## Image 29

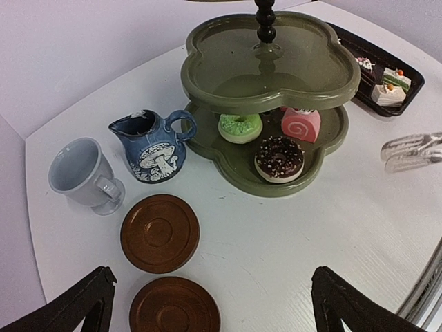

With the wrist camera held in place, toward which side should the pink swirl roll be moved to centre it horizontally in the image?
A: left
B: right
A
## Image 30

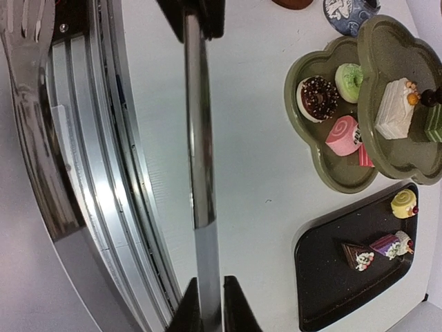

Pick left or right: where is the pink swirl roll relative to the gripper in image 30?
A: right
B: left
A
